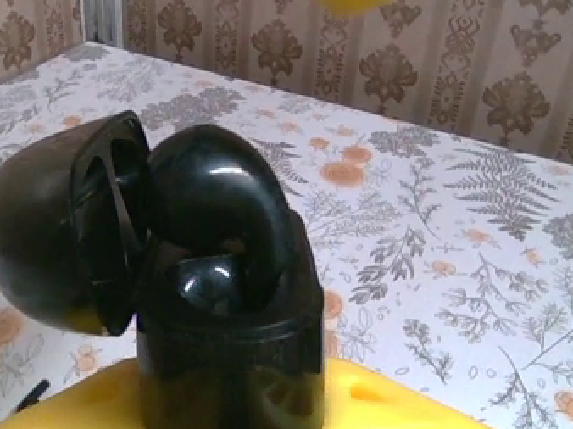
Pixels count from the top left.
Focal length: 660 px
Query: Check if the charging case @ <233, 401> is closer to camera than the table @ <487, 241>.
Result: yes
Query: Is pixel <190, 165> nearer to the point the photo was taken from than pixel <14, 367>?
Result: yes
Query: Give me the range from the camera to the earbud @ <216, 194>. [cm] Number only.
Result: 7.7
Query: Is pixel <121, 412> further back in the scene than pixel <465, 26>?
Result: no
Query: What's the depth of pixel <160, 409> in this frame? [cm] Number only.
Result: 6.6
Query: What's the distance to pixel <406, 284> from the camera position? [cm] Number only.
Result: 50.2
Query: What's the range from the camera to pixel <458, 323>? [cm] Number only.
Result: 47.5
